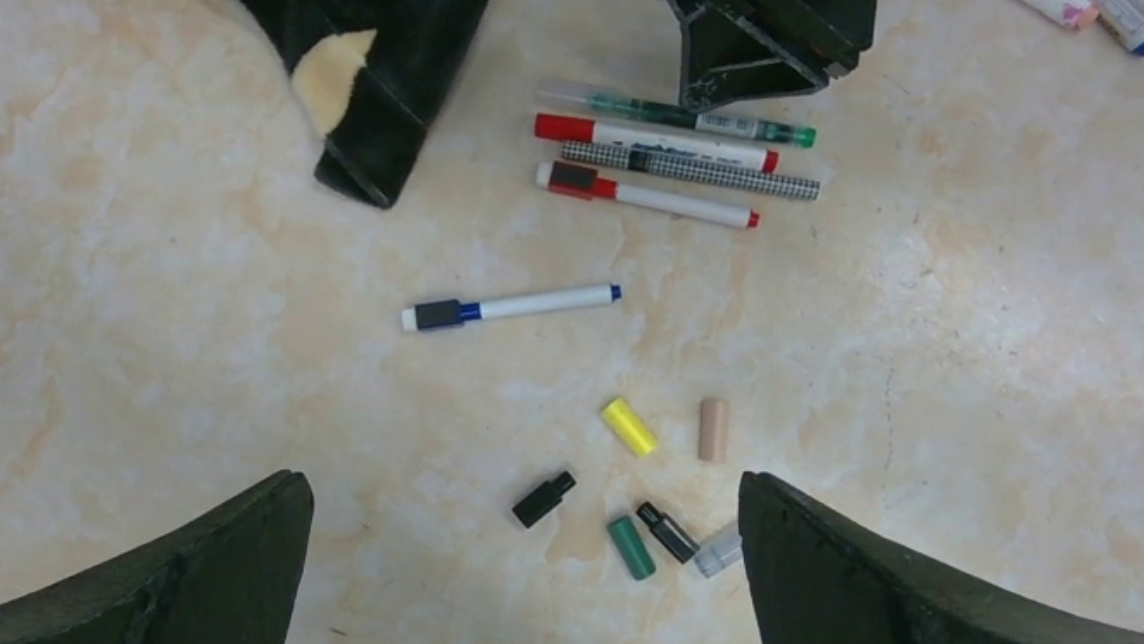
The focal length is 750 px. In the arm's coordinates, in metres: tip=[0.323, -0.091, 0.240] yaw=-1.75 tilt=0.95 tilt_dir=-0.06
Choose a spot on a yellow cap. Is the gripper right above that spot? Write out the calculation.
Yellow cap: pixel (618, 413)
Where the gripper would land: (595, 467)
Offset right in the image ≈ 0.011 m
Offset up in the image ≈ 0.026 m
Image right, in the arm's axes = (cos(yaw), sin(yaw)) = (cos(-1.75), sin(-1.75)) = (-0.178, -0.984)
Image up, in the arm's axes = (-sin(yaw), cos(yaw)) = (0.984, -0.178)
Move = offset right × image right + offset up × image up = 0.011 × (-0.178, -0.984) + 0.026 × (0.984, -0.178) = (0.024, -0.015) m
Target = tip + move = (0.323, -0.091) + (0.024, -0.015) = (0.347, -0.106) m
Distance to move = √(0.024² + (-0.015)²) = 0.028 m
Lined up (within 0.02 m)? 0.028 ≥ 0.02, so no
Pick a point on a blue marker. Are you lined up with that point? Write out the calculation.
Blue marker: pixel (440, 315)
Where the gripper would land: (595, 467)
Offset right in the image ≈ -0.077 m
Offset up in the image ≈ 0.076 m
Image right, in the arm's axes = (cos(yaw), sin(yaw)) = (cos(-1.75), sin(-1.75)) = (-0.178, -0.984)
Image up, in the arm's axes = (-sin(yaw), cos(yaw)) = (0.984, -0.178)
Move = offset right × image right + offset up × image up = -0.077 × (-0.178, -0.984) + 0.076 × (0.984, -0.178) = (0.088, 0.062) m
Target = tip + move = (0.323, -0.091) + (0.088, 0.062) = (0.411, -0.029) m
Distance to move = √(0.088² + 0.062²) = 0.108 m
Lined up (within 0.02 m)? 0.108 ≥ 0.02, so no
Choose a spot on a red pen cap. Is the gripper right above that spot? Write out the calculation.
Red pen cap: pixel (556, 128)
Where the gripper would land: (595, 467)
Offset right in the image ≈ -0.019 m
Offset up in the image ≈ 0.171 m
Image right, in the arm's axes = (cos(yaw), sin(yaw)) = (cos(-1.75), sin(-1.75)) = (-0.178, -0.984)
Image up, in the arm's axes = (-sin(yaw), cos(yaw)) = (0.984, -0.178)
Move = offset right × image right + offset up × image up = -0.019 × (-0.178, -0.984) + 0.171 × (0.984, -0.178) = (0.172, -0.012) m
Target = tip + move = (0.323, -0.091) + (0.172, -0.012) = (0.495, -0.103) m
Distance to move = √(0.172² + (-0.012)²) = 0.172 m
Lined up (within 0.02 m)? 0.172 ≥ 0.02, so no
